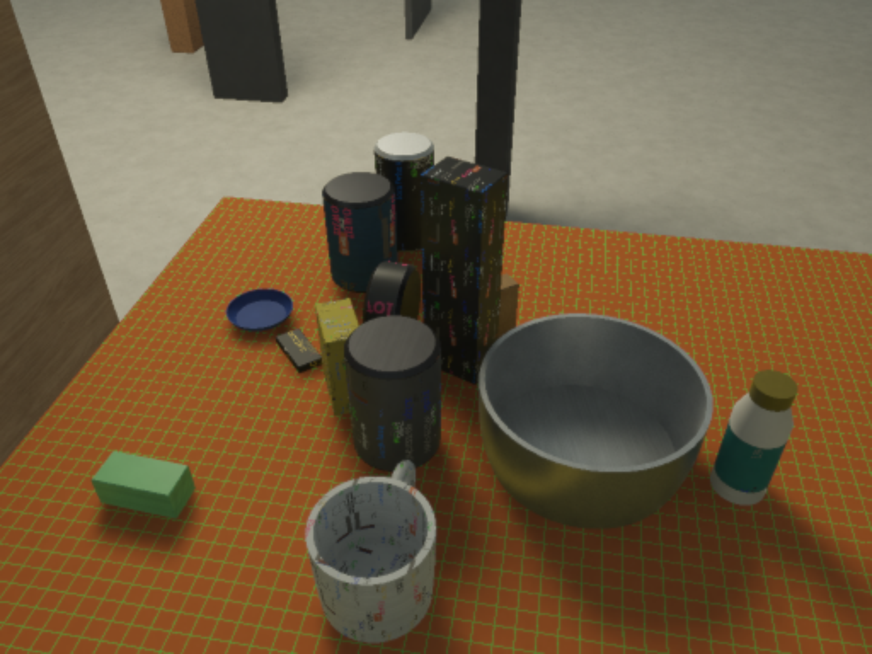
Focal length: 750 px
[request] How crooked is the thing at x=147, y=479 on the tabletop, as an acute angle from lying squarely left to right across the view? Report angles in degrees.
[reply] 14 deg
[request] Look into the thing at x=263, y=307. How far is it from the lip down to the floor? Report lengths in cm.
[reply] 1 centimetre
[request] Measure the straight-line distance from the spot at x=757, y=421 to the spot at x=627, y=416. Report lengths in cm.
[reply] 13 centimetres
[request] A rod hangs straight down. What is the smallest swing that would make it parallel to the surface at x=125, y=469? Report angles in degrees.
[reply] 90 deg
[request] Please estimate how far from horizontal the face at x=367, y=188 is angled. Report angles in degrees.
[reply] 0 deg
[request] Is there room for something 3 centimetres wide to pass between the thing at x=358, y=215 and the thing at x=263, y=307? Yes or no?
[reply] yes
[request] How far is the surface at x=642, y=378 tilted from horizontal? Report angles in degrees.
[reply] 81 deg
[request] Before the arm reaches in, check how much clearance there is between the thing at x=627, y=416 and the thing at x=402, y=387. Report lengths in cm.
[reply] 3 centimetres
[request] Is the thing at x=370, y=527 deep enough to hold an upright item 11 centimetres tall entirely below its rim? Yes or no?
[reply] no
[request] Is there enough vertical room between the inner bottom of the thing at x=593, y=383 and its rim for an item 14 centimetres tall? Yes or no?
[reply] no
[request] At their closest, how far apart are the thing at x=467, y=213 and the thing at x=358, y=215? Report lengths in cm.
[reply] 11 centimetres
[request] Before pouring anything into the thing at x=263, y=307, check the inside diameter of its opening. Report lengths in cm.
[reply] 7 centimetres
